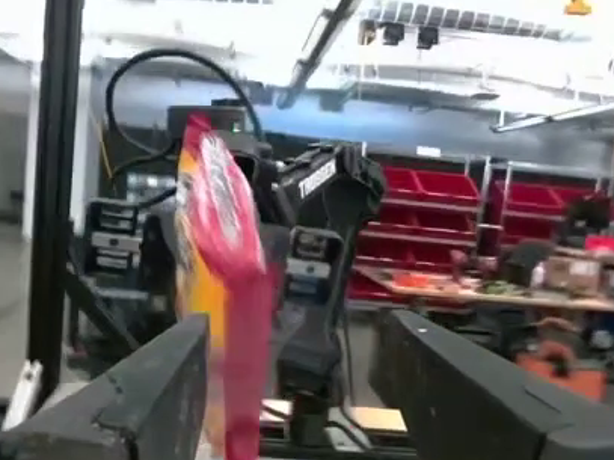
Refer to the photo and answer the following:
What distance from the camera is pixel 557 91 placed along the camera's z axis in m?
4.966

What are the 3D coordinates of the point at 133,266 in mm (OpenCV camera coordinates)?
(-125, 26, 338)

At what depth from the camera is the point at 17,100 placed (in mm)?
3968

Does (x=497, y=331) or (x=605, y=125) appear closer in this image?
(x=497, y=331)

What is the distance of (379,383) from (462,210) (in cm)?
184.2

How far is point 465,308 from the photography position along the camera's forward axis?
3.269 m

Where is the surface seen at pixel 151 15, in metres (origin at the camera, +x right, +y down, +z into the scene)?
(-1.361, -1.871, 4.174)

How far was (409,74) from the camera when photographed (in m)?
4.885

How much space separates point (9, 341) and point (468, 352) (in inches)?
143.61

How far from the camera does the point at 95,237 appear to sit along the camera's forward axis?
0.329 meters

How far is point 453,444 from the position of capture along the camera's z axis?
8.1cm

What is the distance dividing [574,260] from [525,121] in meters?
1.906

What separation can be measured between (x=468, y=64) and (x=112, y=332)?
4.771m

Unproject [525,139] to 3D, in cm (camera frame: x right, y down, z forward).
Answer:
(208.4, -86.7, 499.4)

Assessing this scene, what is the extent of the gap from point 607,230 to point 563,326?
1.706m

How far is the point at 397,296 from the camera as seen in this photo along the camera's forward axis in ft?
10.631

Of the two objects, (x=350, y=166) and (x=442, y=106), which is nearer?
(x=350, y=166)

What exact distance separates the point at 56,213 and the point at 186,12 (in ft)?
13.139

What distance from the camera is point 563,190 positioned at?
15.185 feet

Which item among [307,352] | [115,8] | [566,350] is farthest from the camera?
[115,8]

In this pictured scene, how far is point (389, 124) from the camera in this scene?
4.904 metres

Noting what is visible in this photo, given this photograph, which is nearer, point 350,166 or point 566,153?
point 350,166

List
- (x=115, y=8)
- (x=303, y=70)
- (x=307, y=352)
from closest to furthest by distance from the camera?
1. (x=307, y=352)
2. (x=115, y=8)
3. (x=303, y=70)
